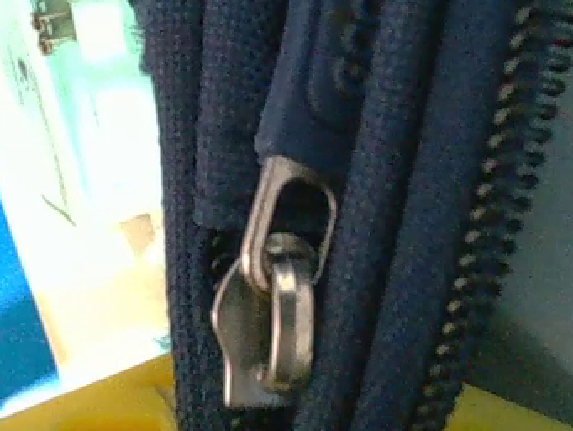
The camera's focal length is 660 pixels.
What distance separates the point at 69,244 from the camera? Tell me briefly.
Answer: The camera is separated from the point at 69,244 by 27.5 inches.
Find the metal zip slider. Give the pixel, then the depth in inches.
Answer: 274,303, 2.2 inches
3.5 inches — is the point at 274,88 closer than that to the camera?
Answer: Yep.
